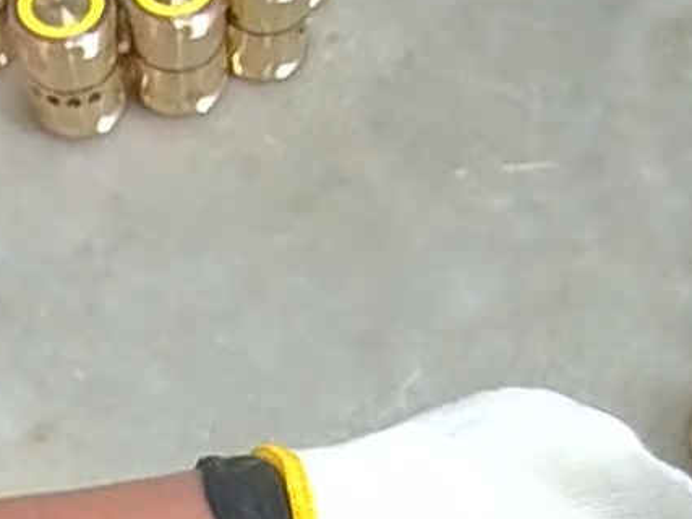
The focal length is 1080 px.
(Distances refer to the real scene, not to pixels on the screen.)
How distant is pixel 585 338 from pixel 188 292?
0.15m

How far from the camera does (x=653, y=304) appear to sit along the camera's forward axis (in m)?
0.44

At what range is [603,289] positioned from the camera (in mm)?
437

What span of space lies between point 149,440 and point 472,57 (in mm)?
216

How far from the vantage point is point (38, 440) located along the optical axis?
1.243 ft

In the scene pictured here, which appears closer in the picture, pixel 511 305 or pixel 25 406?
pixel 25 406

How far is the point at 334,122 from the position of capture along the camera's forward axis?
0.46 metres

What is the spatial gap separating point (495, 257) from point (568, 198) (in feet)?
0.14

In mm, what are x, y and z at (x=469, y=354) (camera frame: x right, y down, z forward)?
(47, 36, 415)

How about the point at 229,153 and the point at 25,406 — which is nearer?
the point at 25,406

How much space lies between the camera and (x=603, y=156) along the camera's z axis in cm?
46.2

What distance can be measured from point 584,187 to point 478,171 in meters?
0.04

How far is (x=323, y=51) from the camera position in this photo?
47.2 cm

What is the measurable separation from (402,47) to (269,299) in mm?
133

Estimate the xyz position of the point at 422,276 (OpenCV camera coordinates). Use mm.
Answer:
(29, 7, 427)

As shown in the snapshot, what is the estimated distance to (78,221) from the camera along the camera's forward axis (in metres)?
0.42

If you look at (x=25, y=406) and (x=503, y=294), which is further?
(x=503, y=294)

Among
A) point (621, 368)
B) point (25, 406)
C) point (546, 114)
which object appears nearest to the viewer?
point (25, 406)

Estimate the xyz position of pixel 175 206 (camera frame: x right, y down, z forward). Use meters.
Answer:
(-0.068, -0.021, 0.429)

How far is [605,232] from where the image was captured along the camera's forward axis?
0.45 m

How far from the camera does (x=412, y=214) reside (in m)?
0.44

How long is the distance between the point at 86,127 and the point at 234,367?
0.12 metres

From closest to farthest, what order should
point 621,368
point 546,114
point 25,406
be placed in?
point 25,406
point 621,368
point 546,114
